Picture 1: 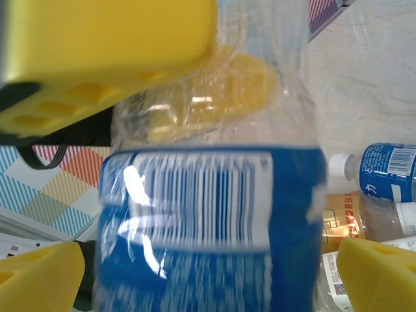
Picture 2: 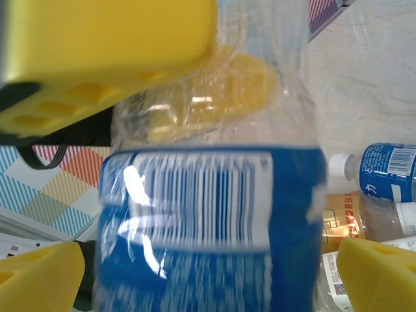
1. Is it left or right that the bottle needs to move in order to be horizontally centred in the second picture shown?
left
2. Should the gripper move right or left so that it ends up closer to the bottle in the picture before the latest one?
right
